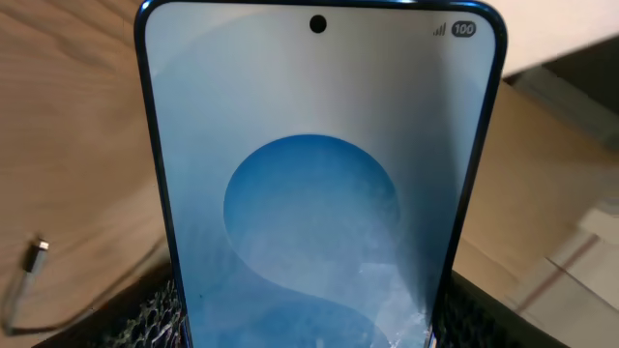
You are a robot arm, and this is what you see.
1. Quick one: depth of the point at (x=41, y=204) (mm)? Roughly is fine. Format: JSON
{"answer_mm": 231}
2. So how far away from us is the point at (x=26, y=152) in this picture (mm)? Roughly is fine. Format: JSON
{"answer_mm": 192}
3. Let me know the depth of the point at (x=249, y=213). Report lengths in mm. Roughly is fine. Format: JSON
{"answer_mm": 78}
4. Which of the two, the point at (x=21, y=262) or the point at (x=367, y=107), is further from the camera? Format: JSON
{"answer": "point at (x=21, y=262)"}
